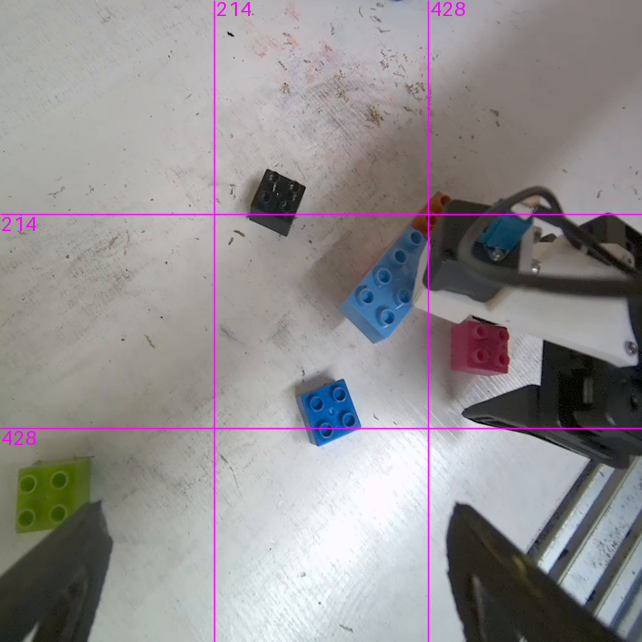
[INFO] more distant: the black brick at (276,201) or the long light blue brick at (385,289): black brick
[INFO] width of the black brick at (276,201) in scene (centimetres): 3.1
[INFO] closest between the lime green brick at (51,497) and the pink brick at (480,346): lime green brick
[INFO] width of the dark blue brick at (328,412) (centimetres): 3.3
